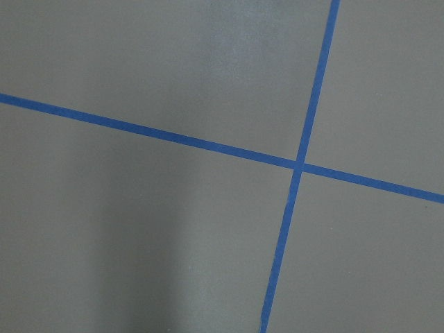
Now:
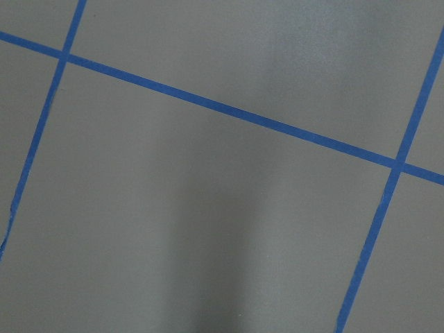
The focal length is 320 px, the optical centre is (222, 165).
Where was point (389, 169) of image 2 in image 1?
[291, 170]
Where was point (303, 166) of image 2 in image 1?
[214, 176]
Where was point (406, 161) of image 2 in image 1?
[305, 162]
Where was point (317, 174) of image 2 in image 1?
[228, 182]
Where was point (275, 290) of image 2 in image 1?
[201, 298]
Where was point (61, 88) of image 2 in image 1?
out of view
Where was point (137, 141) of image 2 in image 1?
[43, 168]
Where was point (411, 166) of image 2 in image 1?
[310, 166]
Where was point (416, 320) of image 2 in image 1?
[330, 304]
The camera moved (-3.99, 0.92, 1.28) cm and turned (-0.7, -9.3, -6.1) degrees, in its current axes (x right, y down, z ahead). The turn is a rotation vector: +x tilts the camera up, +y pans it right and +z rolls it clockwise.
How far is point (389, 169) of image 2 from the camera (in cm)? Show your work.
In image 1: (291, 170)
Lens distortion: small
With the camera's turn undone = (291, 170) rotated by (0.7, 9.3, 6.1) degrees = (347, 177)
Shift in x = 347 − 389 = -42 px
Pixels from centre = 347 − 222 = 125 px
Depth = (focal length × move right − pixels from centre × move ahead) ÷ shift = (320 × (-3.99) − 125 × 1.28) ÷ (-42) = (-1276.8 − 160) ÷ (-42) = -1436.8 ÷ (-42) = 34.2 cm
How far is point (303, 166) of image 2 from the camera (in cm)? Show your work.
In image 1: (214, 176)
Lens distortion: small
With the camera's turn undone = (214, 176) rotated by (0.7, 9.3, 6.1) degrees = (265, 174)
Shift in x = 265 − 303 = -38 px
Pixels from centre = 265 − 222 = 43 px
Depth = (focal length × move right − pixels from centre × move ahead) ÷ shift = (320 × (-3.99) − 43 × 1.28) ÷ (-38) = (-1276.8 − 55.04) ÷ (-38) = -1331.84 ÷ (-38) = 35.0 cm
